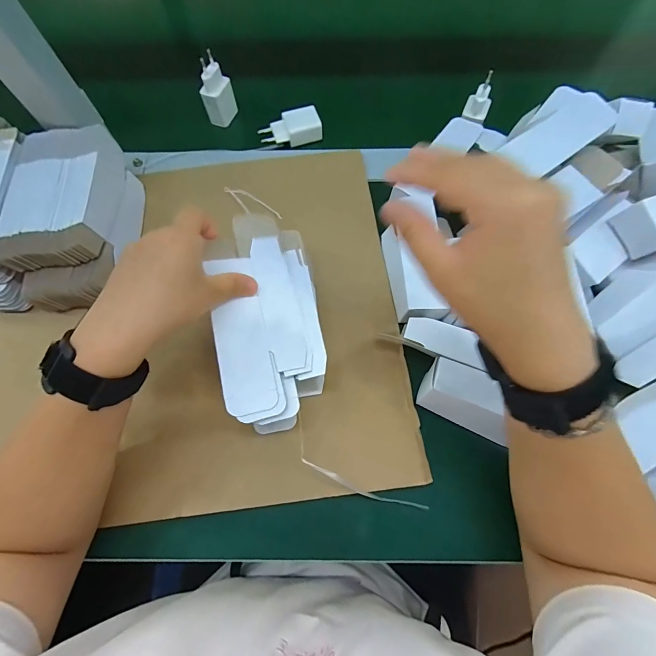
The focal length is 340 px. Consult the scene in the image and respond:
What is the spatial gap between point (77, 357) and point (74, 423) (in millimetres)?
46

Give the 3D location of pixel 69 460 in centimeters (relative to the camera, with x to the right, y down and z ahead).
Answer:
(-17.2, 8.9, 22.9)

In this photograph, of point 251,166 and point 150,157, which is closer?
point 150,157

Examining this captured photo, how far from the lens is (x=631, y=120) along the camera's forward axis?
0.341 metres

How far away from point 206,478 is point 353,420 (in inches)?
5.65

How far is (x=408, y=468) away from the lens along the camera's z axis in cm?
30.2

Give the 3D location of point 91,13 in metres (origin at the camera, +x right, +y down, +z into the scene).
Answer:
(-0.396, -0.528, 0.576)

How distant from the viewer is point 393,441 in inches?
12.43

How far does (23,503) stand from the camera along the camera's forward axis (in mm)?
217

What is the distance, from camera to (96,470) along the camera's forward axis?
0.252 meters

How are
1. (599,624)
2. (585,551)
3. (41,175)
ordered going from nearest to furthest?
(599,624) → (585,551) → (41,175)

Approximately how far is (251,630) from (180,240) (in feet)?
0.821

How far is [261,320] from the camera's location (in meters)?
0.294

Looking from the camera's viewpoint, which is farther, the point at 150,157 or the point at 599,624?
the point at 150,157

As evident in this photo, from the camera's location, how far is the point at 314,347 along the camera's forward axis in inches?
11.78

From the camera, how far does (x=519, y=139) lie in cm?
31.2

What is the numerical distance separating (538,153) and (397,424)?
10.82 inches

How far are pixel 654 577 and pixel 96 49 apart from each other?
3.125 feet

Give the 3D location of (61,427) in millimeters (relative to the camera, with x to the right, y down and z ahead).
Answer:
(-171, 64, 220)

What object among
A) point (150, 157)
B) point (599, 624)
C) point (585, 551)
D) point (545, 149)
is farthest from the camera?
point (150, 157)

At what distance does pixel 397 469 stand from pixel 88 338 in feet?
0.850

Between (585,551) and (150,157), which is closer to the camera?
(585,551)

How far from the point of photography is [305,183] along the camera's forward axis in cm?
53.6
